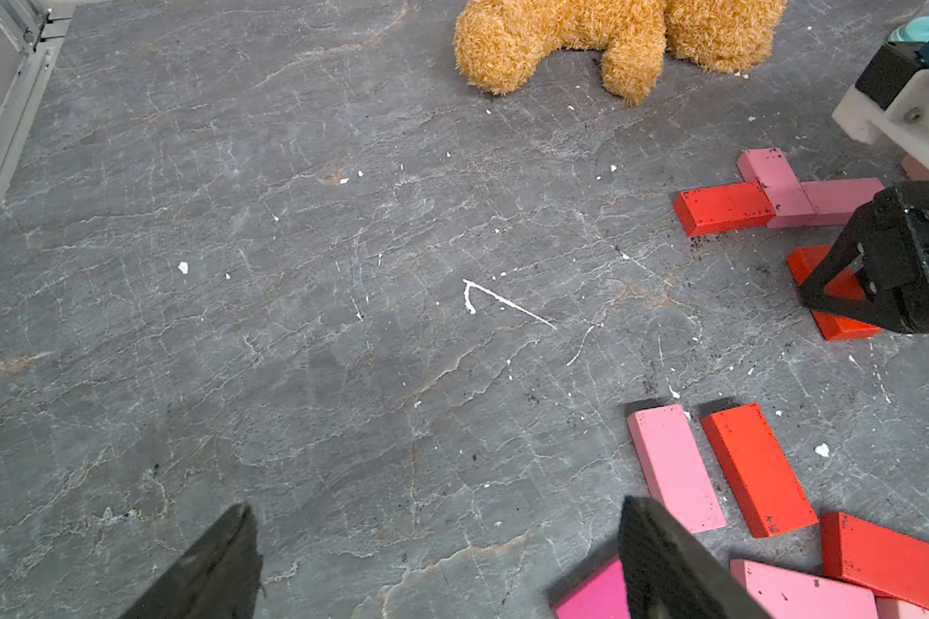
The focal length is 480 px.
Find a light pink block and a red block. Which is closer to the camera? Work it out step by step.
Light pink block: at (668, 453), depth ≈ 26.1 cm
Red block: at (906, 570), depth ≈ 23.4 cm
Compare the depths: 23.4 < 26.1
Closer: red block
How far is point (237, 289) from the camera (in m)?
0.328
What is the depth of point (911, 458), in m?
0.273
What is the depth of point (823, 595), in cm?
22.9
